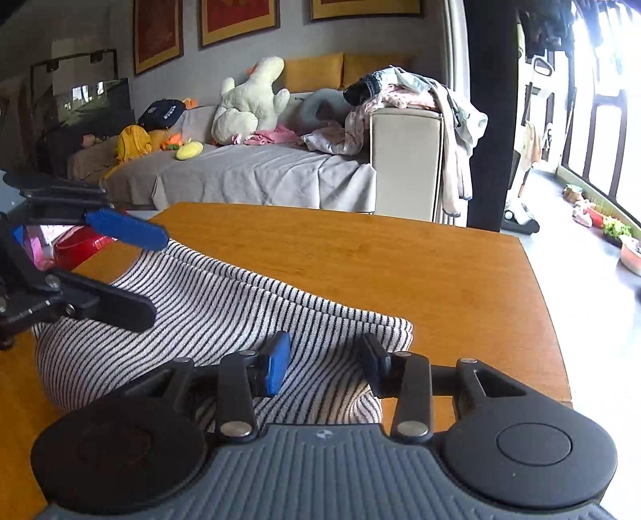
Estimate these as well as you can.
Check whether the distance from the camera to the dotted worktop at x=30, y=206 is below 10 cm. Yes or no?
not in the image
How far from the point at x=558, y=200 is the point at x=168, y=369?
around 315 cm
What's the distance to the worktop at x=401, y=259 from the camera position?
around 31 cm
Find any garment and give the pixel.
x=225, y=319
